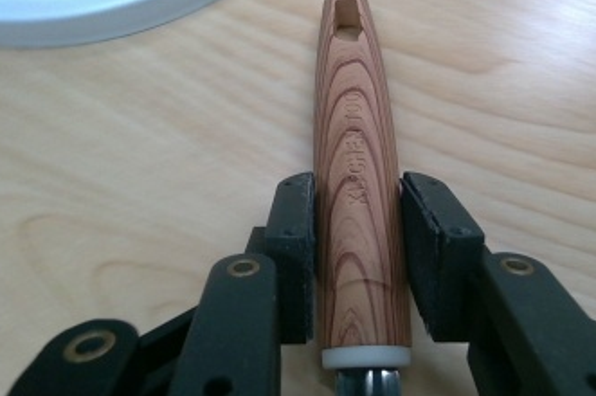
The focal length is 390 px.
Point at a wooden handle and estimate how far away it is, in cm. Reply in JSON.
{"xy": [361, 269], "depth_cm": 8.2}
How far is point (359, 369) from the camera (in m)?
0.077
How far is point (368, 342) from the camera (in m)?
0.076
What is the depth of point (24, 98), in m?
0.136
